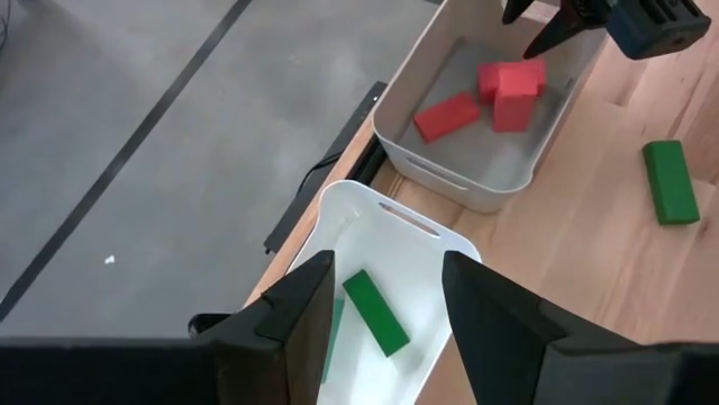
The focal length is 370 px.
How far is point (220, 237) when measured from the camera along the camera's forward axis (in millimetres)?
1305

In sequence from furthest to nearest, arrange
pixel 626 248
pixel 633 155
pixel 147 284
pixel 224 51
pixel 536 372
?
pixel 224 51 > pixel 147 284 > pixel 633 155 > pixel 626 248 > pixel 536 372

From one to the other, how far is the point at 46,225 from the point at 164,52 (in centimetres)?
89.4

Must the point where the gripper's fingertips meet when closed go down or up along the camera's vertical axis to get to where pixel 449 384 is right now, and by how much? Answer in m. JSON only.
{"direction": "down", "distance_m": 0.130}

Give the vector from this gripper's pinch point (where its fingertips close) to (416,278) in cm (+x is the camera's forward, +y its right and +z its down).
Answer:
(22.5, 4.0, 4.8)

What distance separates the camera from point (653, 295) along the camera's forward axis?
296 millimetres

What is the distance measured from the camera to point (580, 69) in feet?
1.133

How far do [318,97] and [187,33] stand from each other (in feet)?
2.588

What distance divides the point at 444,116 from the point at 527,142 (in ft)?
0.277

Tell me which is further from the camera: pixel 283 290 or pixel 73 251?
pixel 73 251

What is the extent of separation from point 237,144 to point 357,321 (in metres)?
1.241

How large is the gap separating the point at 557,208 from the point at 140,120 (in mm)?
1704

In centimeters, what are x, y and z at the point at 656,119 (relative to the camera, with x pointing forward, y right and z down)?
(34.3, 28.1, -8.2)

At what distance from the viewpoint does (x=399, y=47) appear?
4.714 feet

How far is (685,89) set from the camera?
0.347m

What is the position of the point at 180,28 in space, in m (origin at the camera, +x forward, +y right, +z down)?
(1.696, -0.855, -0.831)

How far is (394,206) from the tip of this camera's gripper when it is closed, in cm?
18.2

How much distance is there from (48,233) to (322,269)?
1851mm

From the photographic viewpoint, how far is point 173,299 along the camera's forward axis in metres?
1.261

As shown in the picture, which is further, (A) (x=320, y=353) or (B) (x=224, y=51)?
(B) (x=224, y=51)

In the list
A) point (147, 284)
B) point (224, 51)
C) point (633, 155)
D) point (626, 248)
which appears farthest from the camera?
point (224, 51)

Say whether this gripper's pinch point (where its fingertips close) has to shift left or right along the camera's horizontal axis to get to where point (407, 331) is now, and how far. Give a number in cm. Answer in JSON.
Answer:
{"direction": "right", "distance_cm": 3.0}

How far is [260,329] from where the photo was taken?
0.201 ft

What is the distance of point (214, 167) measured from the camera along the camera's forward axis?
4.615 feet

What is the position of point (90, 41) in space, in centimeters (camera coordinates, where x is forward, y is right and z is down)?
(178.4, -134.6, -81.5)

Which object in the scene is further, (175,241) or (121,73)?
(121,73)

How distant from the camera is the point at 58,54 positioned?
1.790 meters
